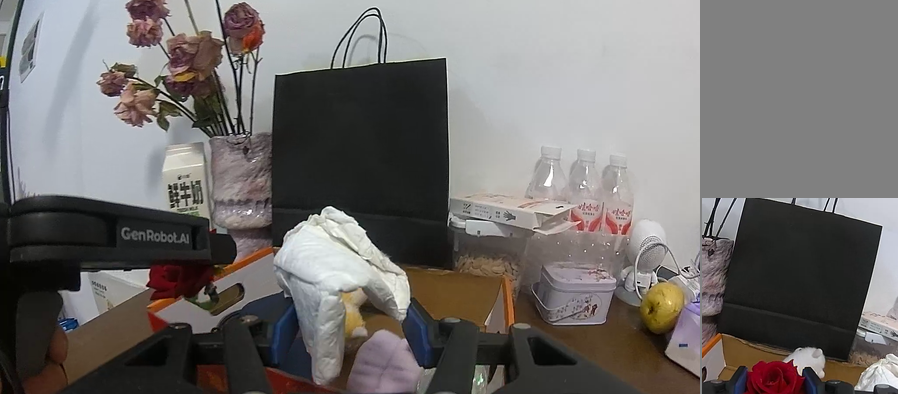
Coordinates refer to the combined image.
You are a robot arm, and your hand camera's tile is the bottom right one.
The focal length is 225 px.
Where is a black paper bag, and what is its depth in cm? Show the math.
Location: (801, 285)
Endpoints: (730, 263), (866, 294)
Apparent size = √((866 − 730)² + (294 − 263)²) = 139 px
True size ≈ 24.9 cm
Depth = focal length × true size ÷ apparent size = 225 × 24.9 ÷ 139 = 40.3 cm
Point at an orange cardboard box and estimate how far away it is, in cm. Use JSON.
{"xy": [705, 360], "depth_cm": 33.4}
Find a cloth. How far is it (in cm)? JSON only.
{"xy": [894, 378], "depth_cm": 14.5}
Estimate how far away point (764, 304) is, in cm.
40.3
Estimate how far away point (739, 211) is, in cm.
46.0
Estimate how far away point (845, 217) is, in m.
0.35
